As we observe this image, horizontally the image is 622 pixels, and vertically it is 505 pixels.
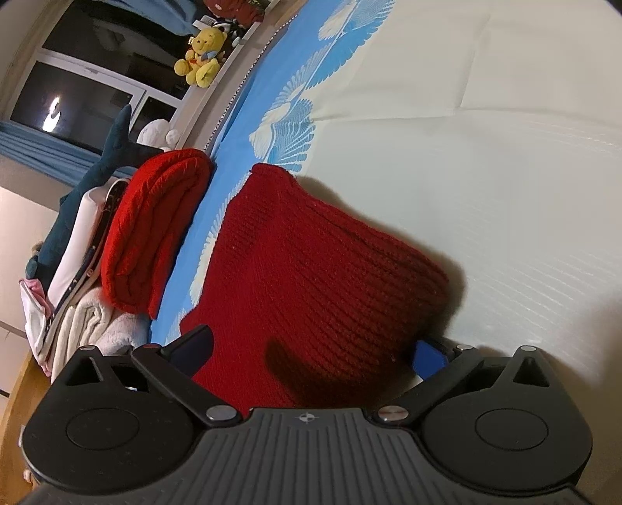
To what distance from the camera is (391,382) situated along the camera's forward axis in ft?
0.390

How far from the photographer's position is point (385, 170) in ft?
0.648

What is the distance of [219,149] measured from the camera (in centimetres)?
88.4

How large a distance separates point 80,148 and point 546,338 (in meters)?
2.195

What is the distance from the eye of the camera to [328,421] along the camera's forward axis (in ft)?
0.182

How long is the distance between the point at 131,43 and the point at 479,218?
8.013ft

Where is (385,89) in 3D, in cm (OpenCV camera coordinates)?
(7.2, -16.0, 23.0)

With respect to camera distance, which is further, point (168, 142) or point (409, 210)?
point (168, 142)

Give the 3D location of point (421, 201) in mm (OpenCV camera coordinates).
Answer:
(68, -36, 162)

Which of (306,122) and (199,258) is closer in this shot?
(306,122)

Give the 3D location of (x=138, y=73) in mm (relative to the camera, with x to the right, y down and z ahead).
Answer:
(-1227, -1370, 1514)

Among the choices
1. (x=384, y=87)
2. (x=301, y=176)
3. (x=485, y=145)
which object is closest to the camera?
(x=485, y=145)

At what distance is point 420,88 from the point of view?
0.191m

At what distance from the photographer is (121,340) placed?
2.520 feet

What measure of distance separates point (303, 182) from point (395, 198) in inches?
5.42

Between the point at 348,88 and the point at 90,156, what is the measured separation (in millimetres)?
1913

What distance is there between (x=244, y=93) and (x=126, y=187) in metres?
0.523

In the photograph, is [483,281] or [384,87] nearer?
[483,281]

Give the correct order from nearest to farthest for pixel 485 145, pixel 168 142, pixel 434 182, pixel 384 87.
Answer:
1. pixel 485 145
2. pixel 434 182
3. pixel 384 87
4. pixel 168 142

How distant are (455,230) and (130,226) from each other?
827mm

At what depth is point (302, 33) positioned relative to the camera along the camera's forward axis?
0.633 metres

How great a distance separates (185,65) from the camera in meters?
1.150

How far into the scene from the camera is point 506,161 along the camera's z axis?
118 mm
